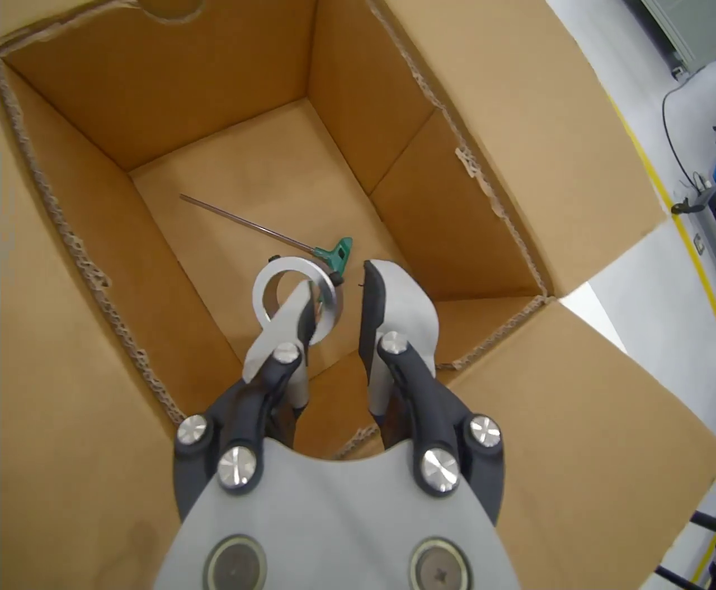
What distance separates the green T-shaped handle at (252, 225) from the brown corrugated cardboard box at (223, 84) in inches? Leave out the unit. 5.2
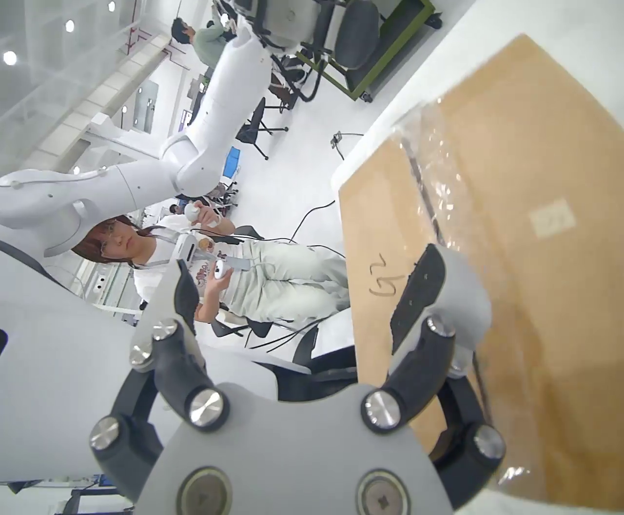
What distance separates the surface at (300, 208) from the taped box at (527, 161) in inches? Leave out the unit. 77.7
